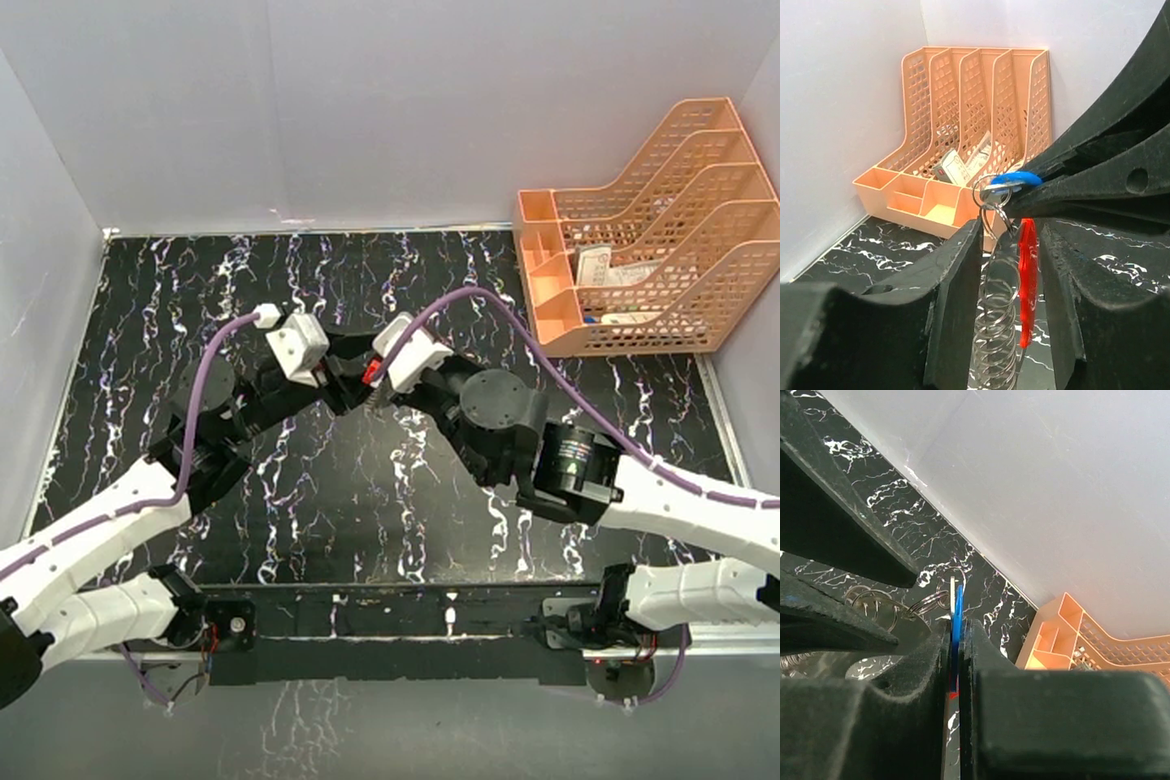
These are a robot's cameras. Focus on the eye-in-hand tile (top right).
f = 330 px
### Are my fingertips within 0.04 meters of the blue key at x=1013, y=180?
Yes

